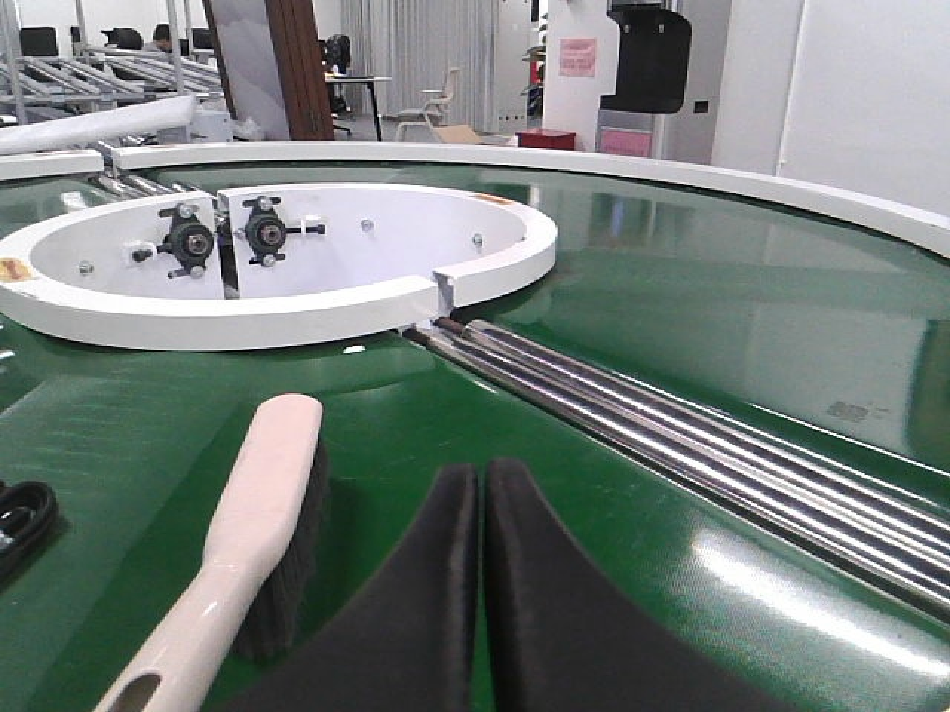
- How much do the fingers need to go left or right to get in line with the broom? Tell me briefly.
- Roughly 8.9 cm left for the broom.
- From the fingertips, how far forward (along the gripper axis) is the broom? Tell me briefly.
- I'd say 16.5 cm.
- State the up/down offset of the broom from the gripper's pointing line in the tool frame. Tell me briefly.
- The broom is 11.7 cm down.
